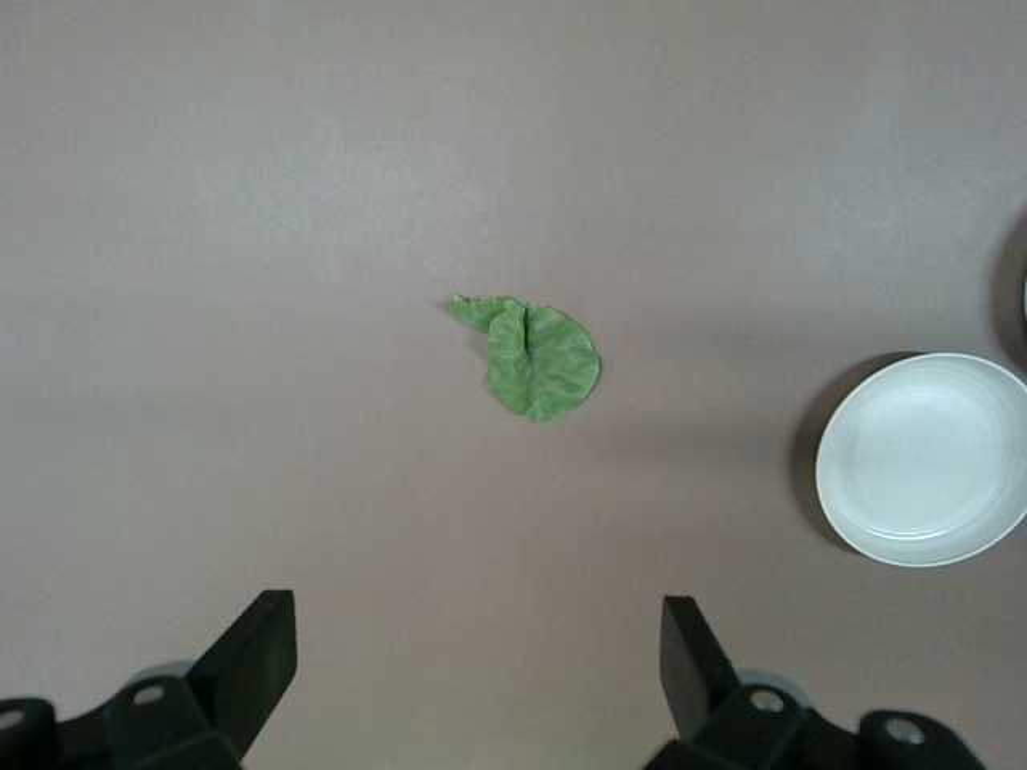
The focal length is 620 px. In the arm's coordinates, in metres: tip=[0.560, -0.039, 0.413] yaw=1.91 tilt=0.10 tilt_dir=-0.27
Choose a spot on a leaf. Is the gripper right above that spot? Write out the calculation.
Leaf: at (543, 360)
Going straight down, the gripper lands at: (533, 383)
Offset right in the image: about 0.009 m
Offset up in the image: about 0.021 m
Image right, in the arm's axes = (cos(yaw), sin(yaw)) = (cos(1.91), sin(1.91)) = (-0.333, 0.943)
Image up, in the arm's axes = (-sin(yaw), cos(yaw)) = (-0.943, -0.333)
Move = offset right * image right + offset up * image up = 0.009 * (-0.333, 0.943) + 0.021 * (-0.943, -0.333) = (-0.023, 0.001) m
Goal = tip + move = (0.560, -0.039) + (-0.023, 0.001) = (0.537, -0.038) m
Length of the move = sqrt((-0.023)^2 + 0.001^2) = 0.023 m
Lined up (within 0.02 m)? 0.023 >= 0.02, so no
